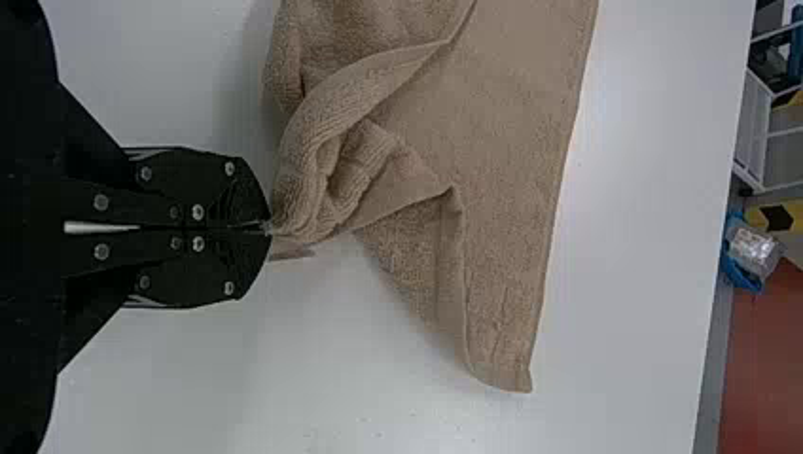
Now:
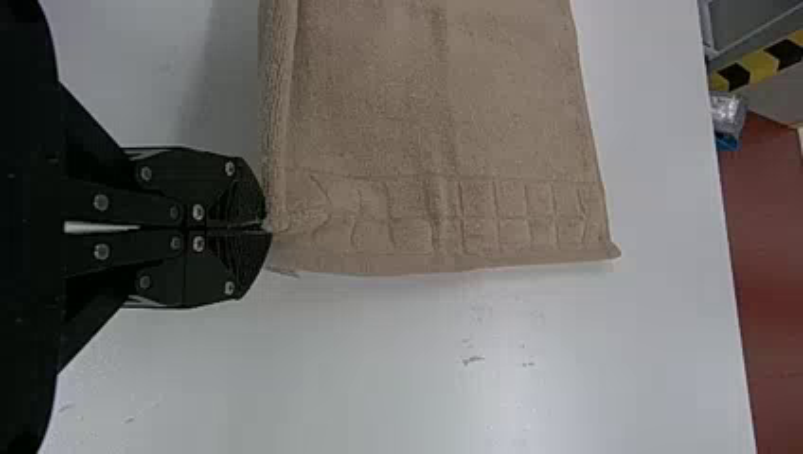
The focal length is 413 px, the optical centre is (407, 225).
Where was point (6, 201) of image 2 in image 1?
on the gripper
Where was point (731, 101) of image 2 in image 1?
[766, 242]
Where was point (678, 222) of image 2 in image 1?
[639, 386]
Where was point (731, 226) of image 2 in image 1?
[734, 371]
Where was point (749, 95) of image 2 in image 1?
[786, 242]
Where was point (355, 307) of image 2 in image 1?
[132, 393]
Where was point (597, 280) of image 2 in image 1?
[503, 437]
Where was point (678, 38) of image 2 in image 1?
[703, 168]
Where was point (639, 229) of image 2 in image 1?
[582, 383]
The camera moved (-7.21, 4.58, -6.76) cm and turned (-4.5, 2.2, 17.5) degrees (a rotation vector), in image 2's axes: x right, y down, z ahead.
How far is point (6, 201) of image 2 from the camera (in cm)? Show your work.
Same point in image 1: it moves with the camera, so can't triangulate
Depth by eye ≈ 10.4 cm
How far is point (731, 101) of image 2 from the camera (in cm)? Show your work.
Same point in image 1: (766, 242)
Lens distortion: small
With the camera's turn undone = (766, 242) rotated by (4.5, -2.2, -17.5) degrees = (727, 106)
Shift in y = 106 - 101 = 5 px, too small to triangulate
Depth by eye ≈ 181.1 cm
